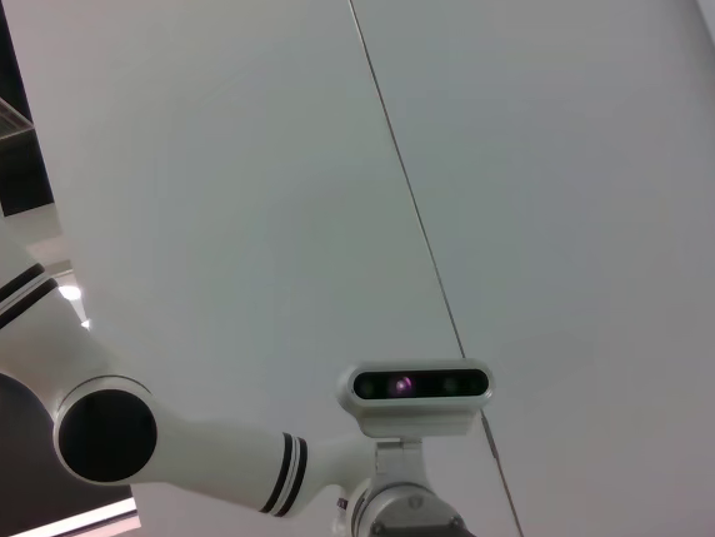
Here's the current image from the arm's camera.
Can you tell how far the surface at column 433, row 19 is from the camera (inches)? Leave out the unit.
Answer:
36.6
What's the distance to the surface at column 646, row 169 from the camera position (inches)? Leave out the unit.
Answer:
35.4
What distance separates the surface at column 681, row 328 from the camera (inches)? Leave out the unit.
Answer:
34.9
